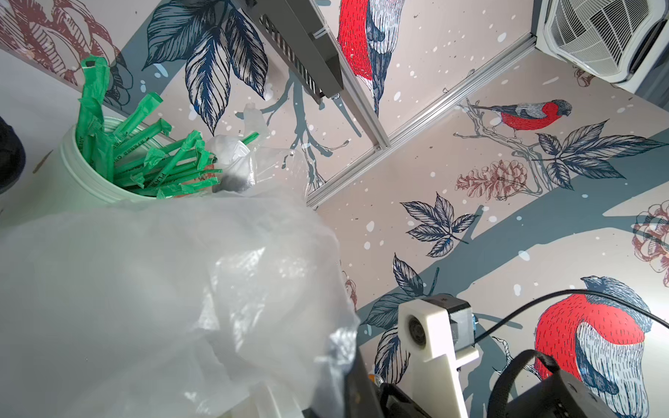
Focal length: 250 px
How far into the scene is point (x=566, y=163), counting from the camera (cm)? Approximately 59.5 cm.
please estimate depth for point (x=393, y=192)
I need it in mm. Approximately 831 mm.
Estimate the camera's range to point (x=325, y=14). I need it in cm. Approximately 54.5 cm.
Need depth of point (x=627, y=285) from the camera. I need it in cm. Approximately 48.3 cm.
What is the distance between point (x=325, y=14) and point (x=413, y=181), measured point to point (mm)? Approximately 495 mm.
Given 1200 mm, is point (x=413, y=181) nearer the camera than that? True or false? True.
